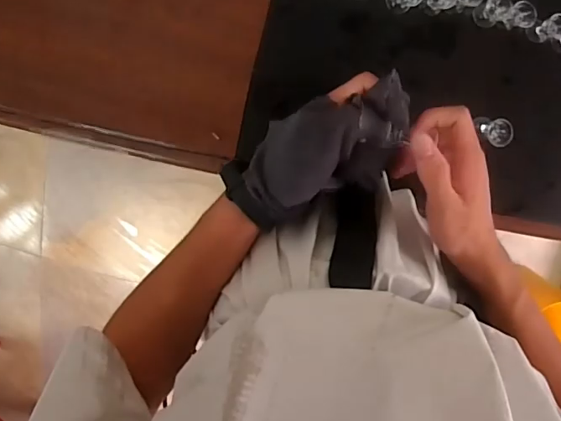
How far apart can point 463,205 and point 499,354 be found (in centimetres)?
11.2

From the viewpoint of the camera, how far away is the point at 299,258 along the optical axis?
382 millimetres

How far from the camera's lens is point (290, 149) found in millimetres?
365

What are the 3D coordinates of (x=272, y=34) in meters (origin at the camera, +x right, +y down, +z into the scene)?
(-0.015, -0.193, 0.552)

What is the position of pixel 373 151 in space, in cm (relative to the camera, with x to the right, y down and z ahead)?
(6.8, -4.3, 37.3)

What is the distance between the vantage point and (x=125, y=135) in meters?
0.60

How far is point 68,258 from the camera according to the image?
1.44m

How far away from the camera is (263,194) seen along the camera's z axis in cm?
37.3

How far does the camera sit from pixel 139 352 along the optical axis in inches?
14.11

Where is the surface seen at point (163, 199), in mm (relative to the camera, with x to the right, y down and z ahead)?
(-329, -27, 1417)

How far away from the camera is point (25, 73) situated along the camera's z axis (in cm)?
57.5

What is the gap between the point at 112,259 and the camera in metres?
1.46

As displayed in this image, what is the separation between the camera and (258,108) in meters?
0.58
